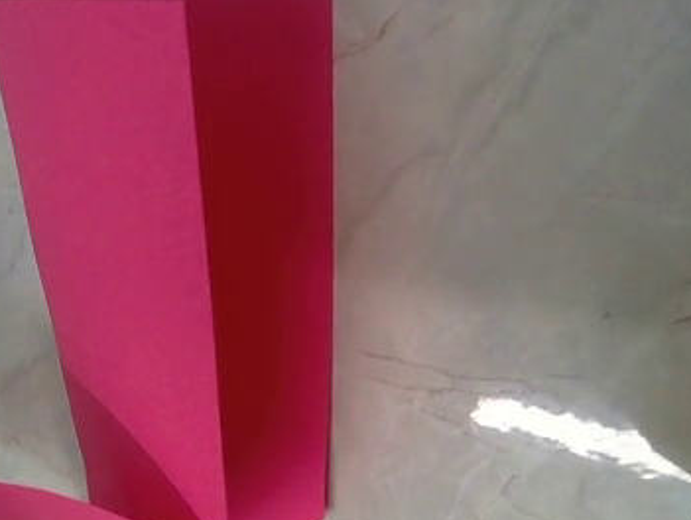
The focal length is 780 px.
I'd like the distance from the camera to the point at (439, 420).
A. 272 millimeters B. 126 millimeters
B
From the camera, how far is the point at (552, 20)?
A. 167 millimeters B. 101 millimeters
B
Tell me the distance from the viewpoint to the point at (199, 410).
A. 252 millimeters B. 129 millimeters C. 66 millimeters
B
